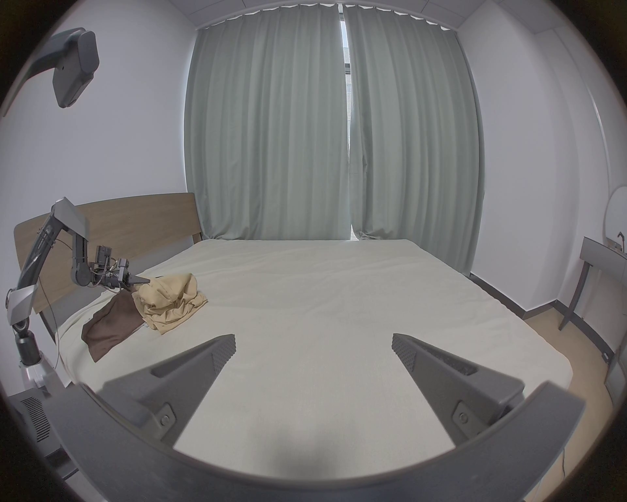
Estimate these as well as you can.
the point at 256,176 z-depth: 1.369 m
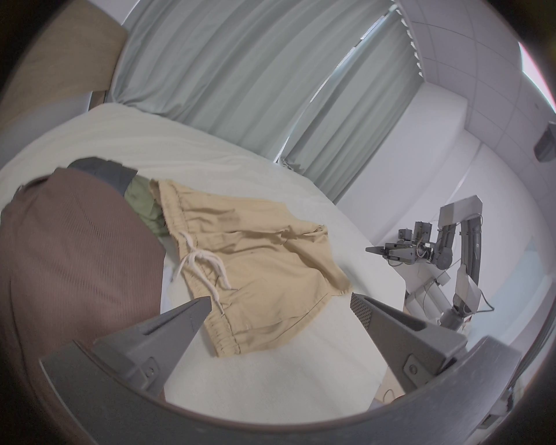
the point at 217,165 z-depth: 0.552 m
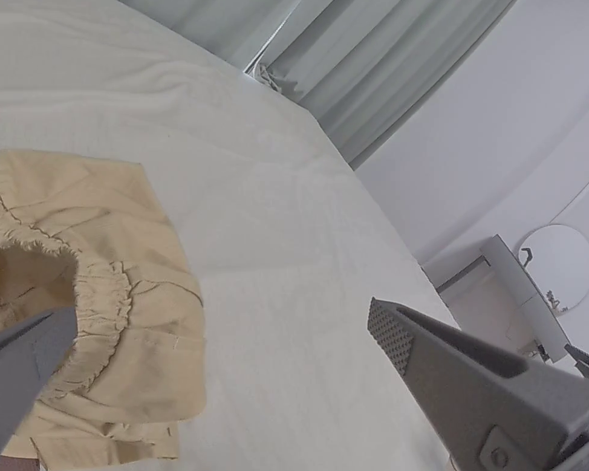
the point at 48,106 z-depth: 0.299 m
